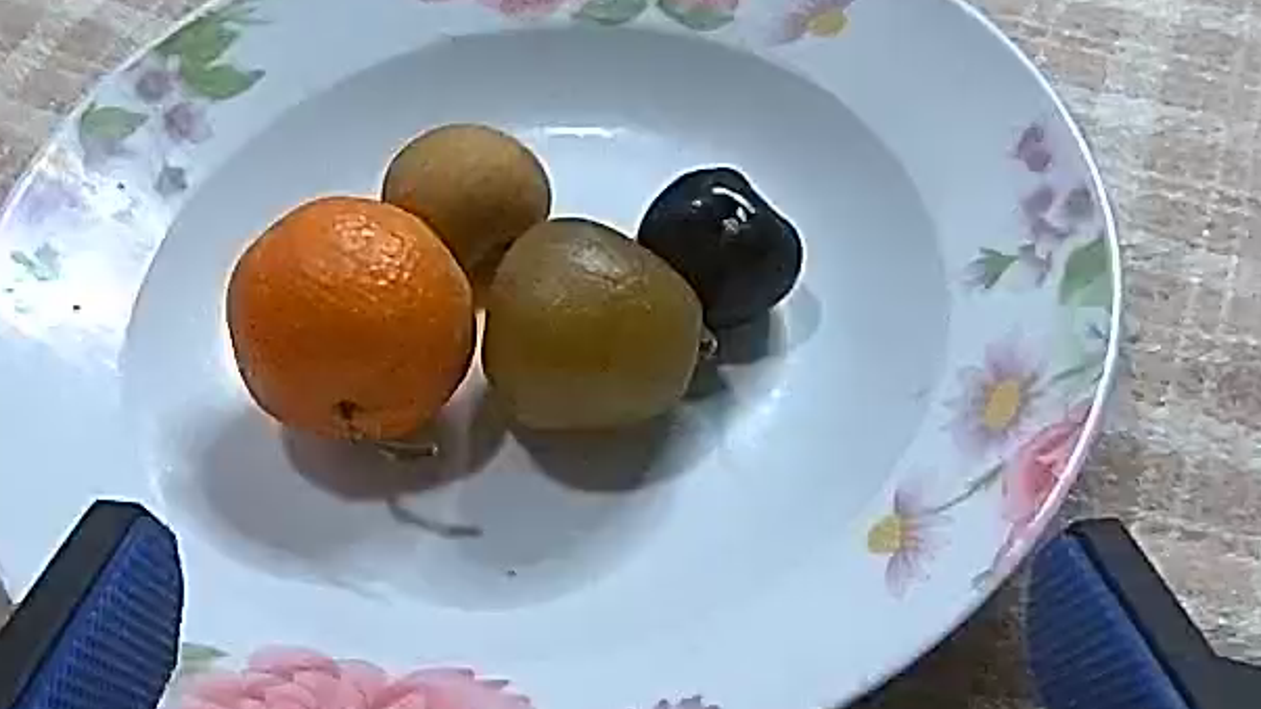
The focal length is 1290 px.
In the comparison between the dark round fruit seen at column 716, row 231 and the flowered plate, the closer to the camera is the flowered plate.
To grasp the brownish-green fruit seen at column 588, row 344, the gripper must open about 1.2 inches.
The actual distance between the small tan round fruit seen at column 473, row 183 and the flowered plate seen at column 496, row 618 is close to 2.8 inches.
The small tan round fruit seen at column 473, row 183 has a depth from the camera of 8.2 inches.
